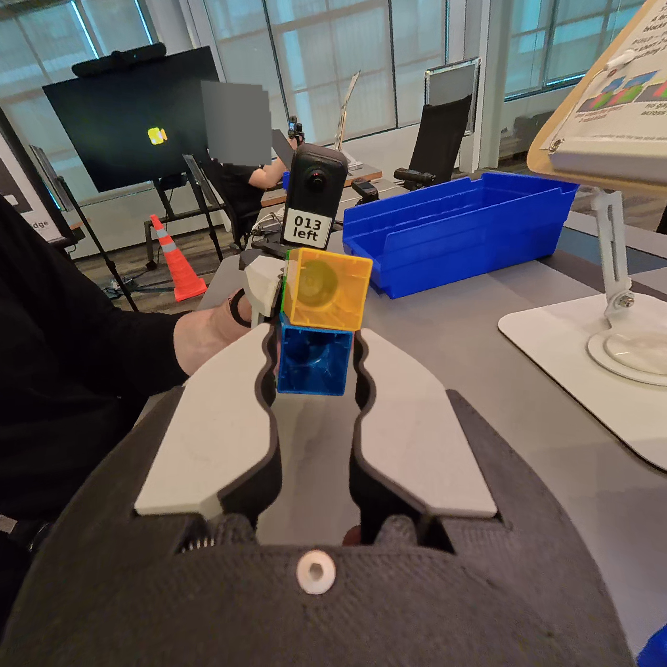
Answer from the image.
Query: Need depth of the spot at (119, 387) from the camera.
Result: ~36.7 centimetres
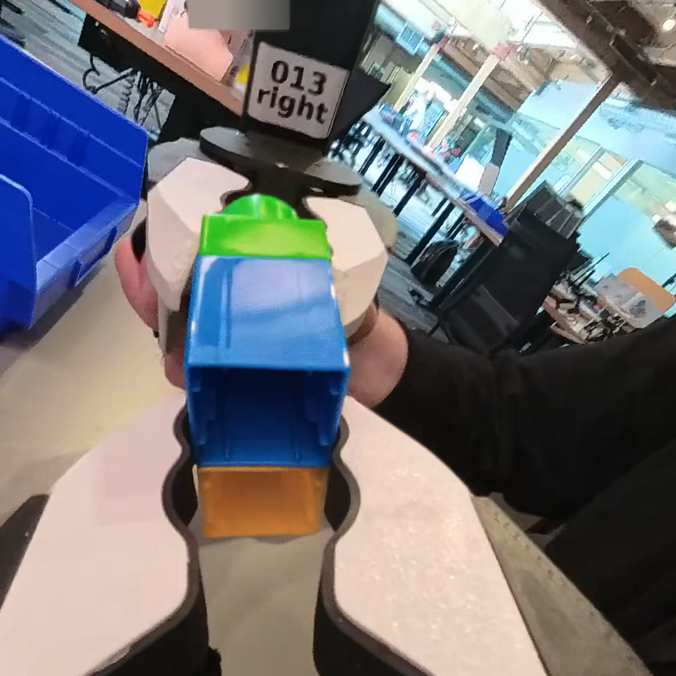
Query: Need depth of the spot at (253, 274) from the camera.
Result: ~11.3 centimetres
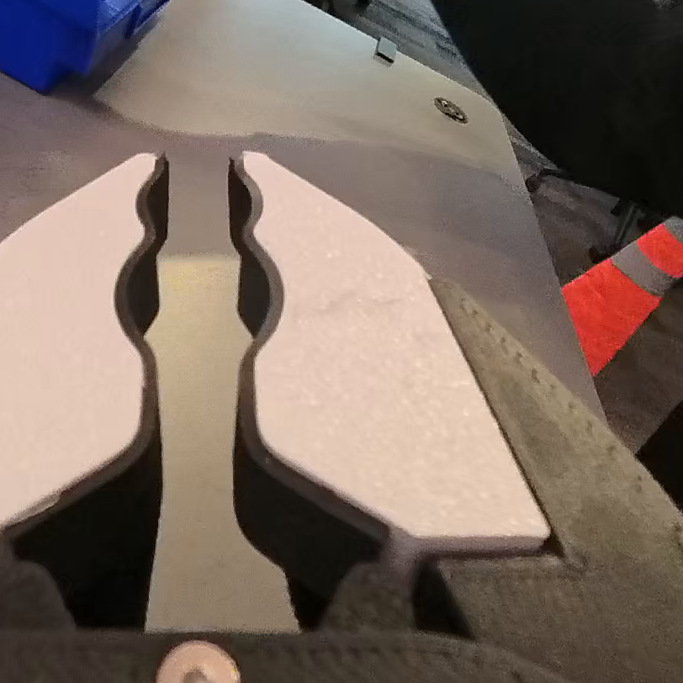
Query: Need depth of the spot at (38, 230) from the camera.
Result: ~9.5 centimetres
